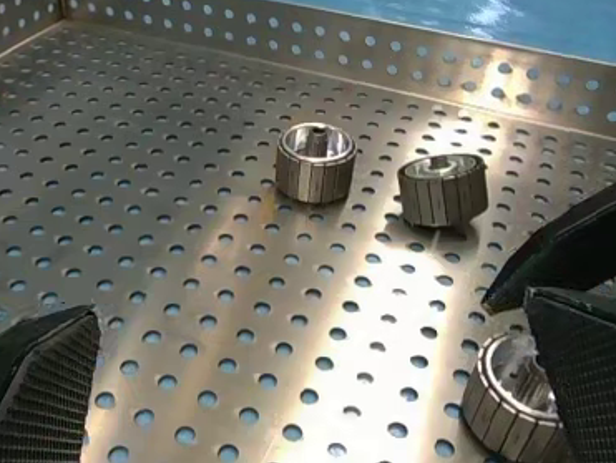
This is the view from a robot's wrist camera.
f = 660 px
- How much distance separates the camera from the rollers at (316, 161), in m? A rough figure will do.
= 0.28
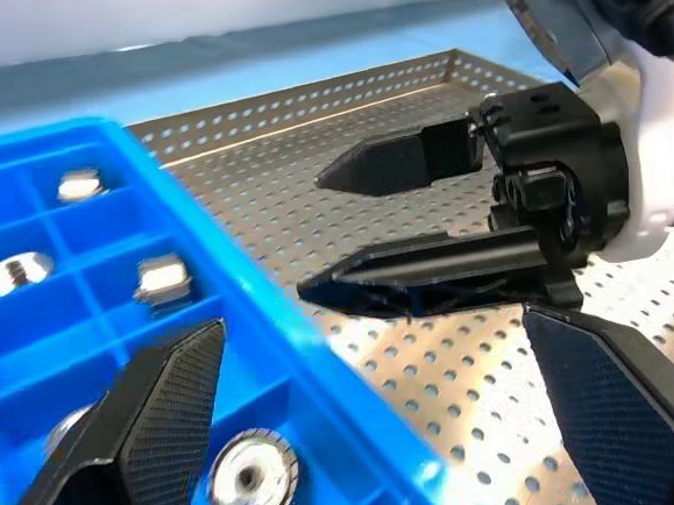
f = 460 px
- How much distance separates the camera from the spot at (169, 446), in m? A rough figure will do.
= 0.07
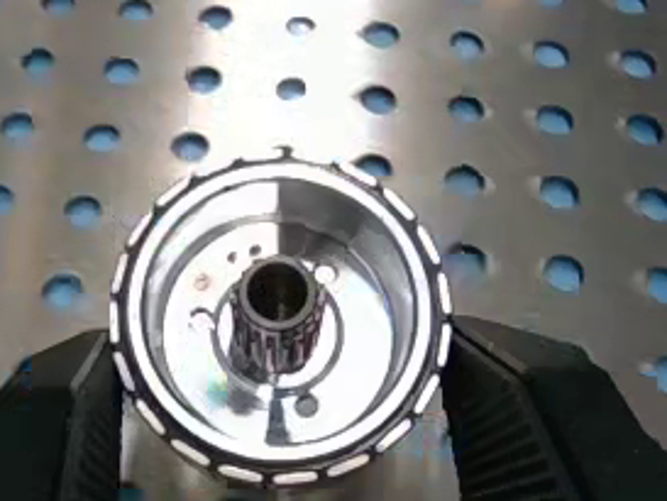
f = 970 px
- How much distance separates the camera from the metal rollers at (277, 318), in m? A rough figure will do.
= 0.11
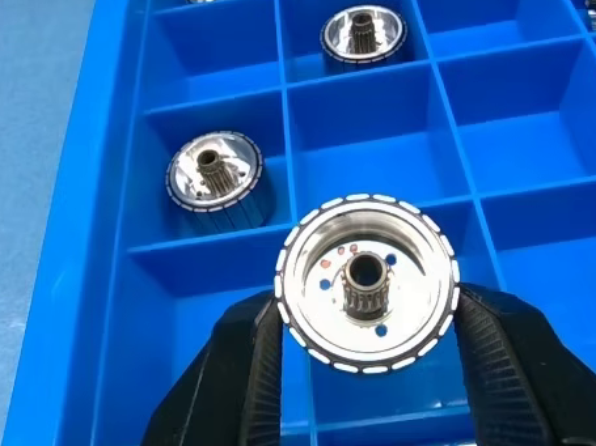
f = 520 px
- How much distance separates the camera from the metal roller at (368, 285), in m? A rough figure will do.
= 0.10
